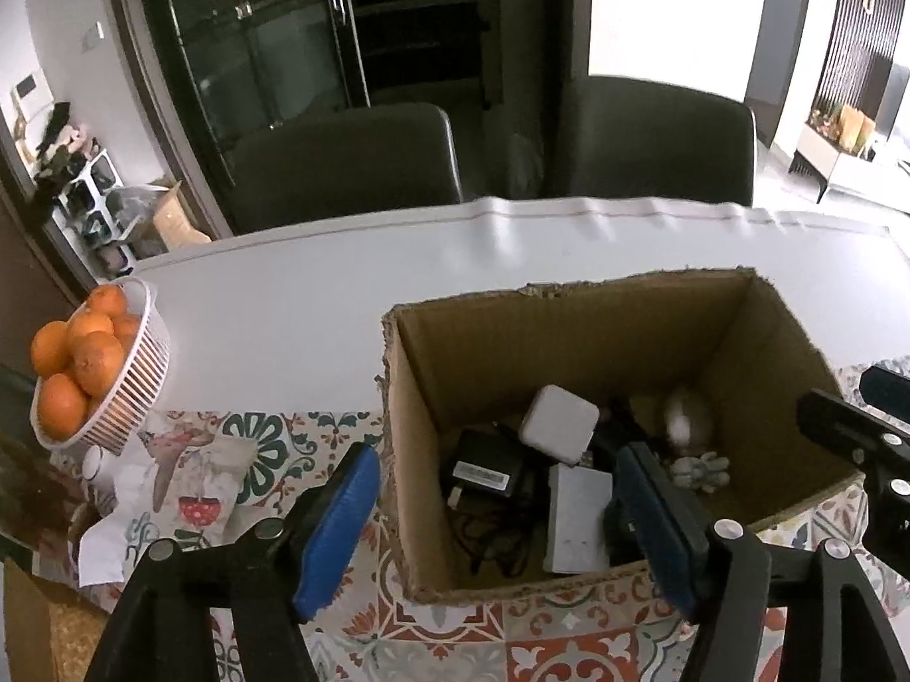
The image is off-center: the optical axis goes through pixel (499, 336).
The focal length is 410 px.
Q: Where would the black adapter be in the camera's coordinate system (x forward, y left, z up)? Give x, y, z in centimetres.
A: (26.7, 1.1, -8.6)
